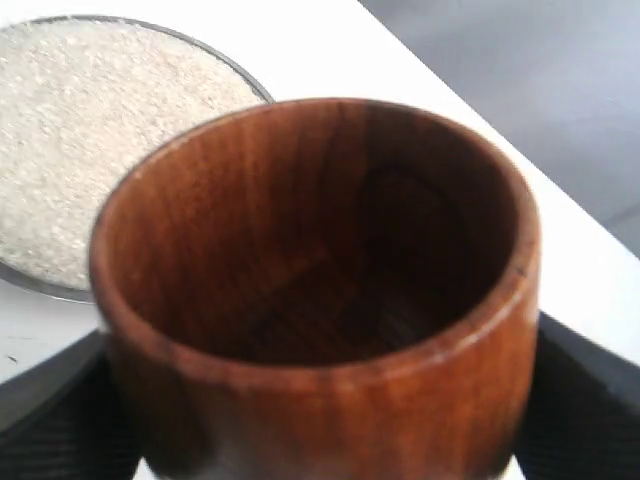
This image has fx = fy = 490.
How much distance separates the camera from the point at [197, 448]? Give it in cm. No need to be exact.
7

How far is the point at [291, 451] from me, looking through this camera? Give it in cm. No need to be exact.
6

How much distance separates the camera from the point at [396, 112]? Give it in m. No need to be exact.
0.11

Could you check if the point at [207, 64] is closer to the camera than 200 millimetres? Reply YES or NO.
NO

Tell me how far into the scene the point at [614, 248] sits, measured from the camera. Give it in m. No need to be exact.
0.50

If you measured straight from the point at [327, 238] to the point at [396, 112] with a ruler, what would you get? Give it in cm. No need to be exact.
4

